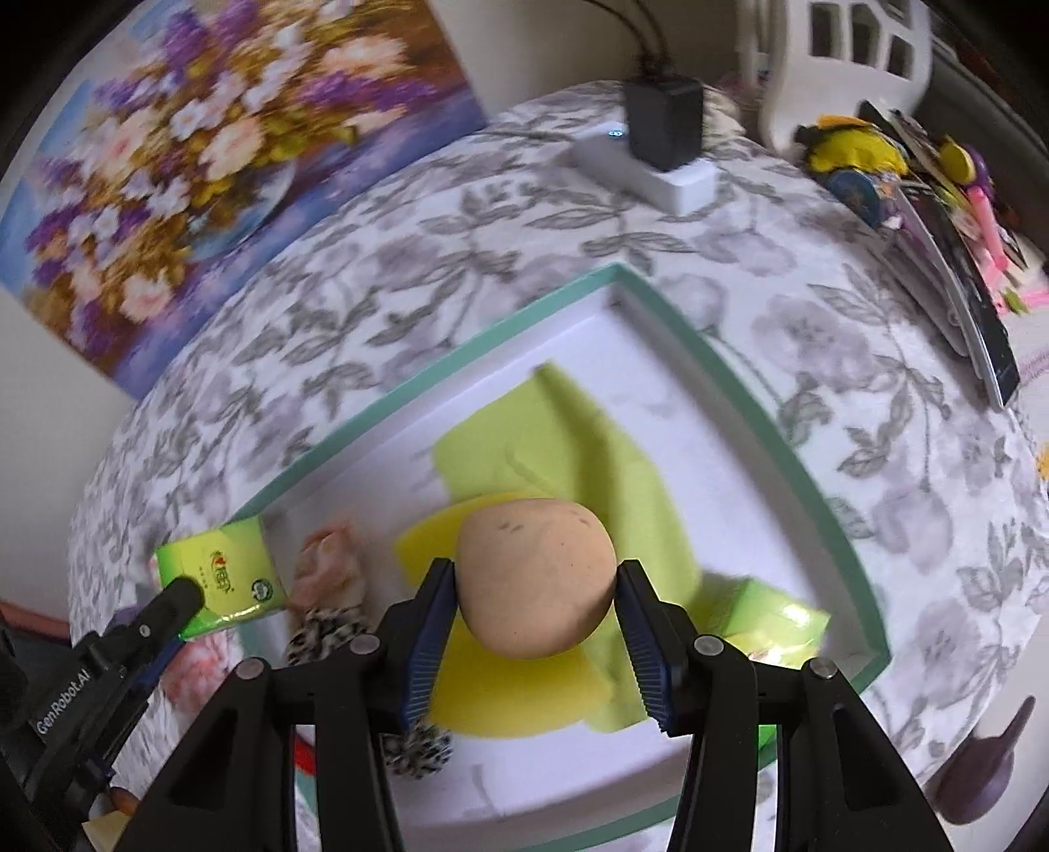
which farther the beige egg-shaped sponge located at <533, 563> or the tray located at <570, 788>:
The tray
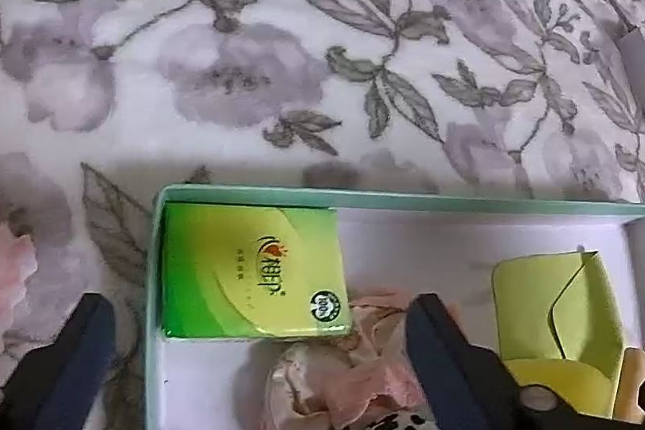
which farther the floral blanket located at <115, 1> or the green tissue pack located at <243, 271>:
The floral blanket
